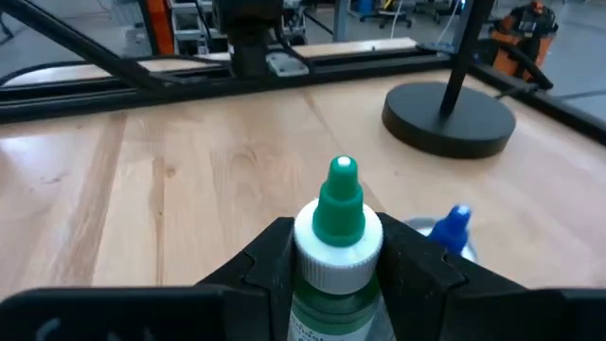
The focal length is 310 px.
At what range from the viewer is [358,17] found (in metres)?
3.74

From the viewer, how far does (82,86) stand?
41.3 cm

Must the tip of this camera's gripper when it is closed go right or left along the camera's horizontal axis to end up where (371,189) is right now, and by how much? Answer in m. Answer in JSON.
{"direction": "right", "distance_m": 0.054}

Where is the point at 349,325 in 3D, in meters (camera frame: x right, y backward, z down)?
(0.015, -0.099, 0.049)

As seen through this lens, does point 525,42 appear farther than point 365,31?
No

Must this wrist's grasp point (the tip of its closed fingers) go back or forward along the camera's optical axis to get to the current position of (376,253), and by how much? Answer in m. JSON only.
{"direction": "back", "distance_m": 0.020}

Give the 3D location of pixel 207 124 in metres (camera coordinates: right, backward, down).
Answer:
(-0.120, -0.381, -0.059)

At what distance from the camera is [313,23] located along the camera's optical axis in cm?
333.2

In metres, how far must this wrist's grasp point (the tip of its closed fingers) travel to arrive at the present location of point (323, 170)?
0.21

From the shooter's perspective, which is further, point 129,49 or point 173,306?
point 129,49

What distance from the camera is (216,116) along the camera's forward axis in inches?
15.60

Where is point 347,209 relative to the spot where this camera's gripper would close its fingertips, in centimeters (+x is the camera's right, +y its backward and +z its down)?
(0.1, 2.6, -0.8)

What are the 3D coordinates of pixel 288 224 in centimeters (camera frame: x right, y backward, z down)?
(-0.5, -9.4, 1.6)

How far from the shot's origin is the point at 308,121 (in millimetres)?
390

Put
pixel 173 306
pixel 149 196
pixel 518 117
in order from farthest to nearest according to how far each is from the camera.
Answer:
1. pixel 518 117
2. pixel 149 196
3. pixel 173 306

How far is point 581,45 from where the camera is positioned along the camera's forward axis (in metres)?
3.36

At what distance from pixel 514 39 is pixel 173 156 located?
2.75m

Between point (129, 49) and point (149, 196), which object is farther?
point (129, 49)

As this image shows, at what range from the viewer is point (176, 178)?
30.3 cm

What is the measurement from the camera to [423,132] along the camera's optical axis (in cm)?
33.7

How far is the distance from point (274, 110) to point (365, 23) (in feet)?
12.25

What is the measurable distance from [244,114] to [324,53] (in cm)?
25.7

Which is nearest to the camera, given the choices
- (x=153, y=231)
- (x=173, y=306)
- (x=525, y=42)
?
(x=173, y=306)

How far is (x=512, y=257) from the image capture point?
239 millimetres

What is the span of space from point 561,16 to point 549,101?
18.324 feet

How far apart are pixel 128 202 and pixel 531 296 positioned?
0.992ft

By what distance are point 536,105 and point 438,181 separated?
0.808 ft
